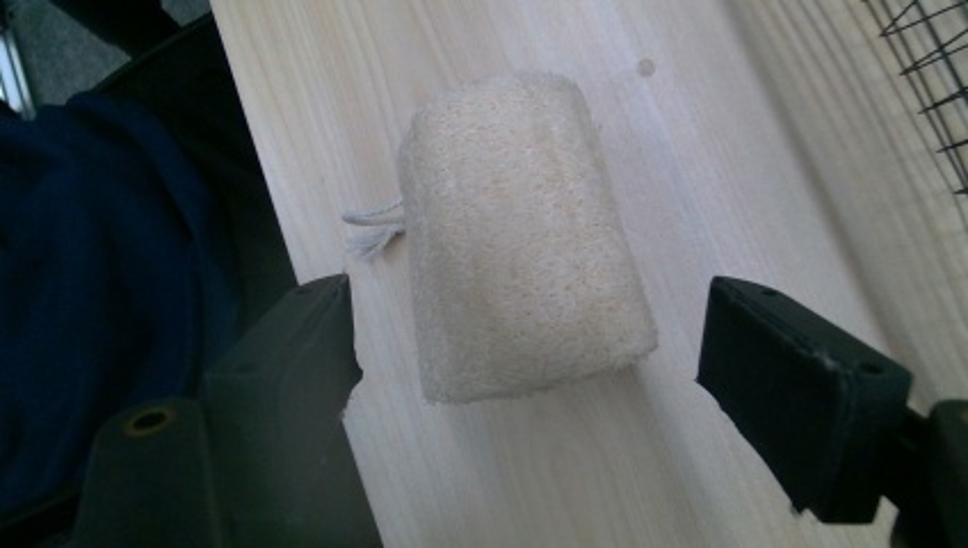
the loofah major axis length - 7.8 cm.
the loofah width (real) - 5.5 cm.
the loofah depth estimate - 11.5 cm.
